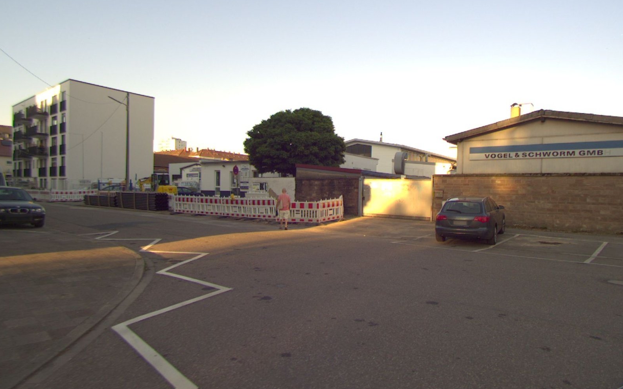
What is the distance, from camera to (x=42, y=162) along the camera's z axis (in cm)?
5932

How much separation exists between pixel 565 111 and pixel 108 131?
56.7 metres

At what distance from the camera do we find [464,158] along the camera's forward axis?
18.4m

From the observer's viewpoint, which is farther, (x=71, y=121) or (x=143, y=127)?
(x=143, y=127)

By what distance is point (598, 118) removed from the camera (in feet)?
48.8

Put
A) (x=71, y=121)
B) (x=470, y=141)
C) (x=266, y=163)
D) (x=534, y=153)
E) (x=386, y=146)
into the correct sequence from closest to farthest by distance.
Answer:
(x=534, y=153)
(x=470, y=141)
(x=266, y=163)
(x=386, y=146)
(x=71, y=121)

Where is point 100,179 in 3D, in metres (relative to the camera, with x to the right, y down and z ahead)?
(-25.29, -1.68, 46.89)

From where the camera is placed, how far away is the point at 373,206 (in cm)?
2124

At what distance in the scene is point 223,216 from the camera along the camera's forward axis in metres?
21.3

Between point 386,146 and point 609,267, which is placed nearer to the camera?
point 609,267

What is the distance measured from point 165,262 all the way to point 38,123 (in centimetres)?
6676

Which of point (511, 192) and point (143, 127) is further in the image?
point (143, 127)

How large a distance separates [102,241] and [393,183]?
14203 millimetres

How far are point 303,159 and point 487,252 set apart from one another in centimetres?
1734

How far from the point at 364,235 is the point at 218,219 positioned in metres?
8.24

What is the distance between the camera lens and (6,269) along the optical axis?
653 centimetres

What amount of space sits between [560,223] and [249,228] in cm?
1243

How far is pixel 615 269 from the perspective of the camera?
25.7 ft

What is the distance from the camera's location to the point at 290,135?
25256 millimetres

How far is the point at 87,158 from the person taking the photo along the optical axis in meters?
53.9

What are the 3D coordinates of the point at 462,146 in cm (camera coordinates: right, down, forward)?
(712, -219, 1846)

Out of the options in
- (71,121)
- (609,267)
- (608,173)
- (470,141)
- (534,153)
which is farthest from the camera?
(71,121)

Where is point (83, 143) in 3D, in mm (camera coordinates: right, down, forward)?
(-31201, -6678, 53602)
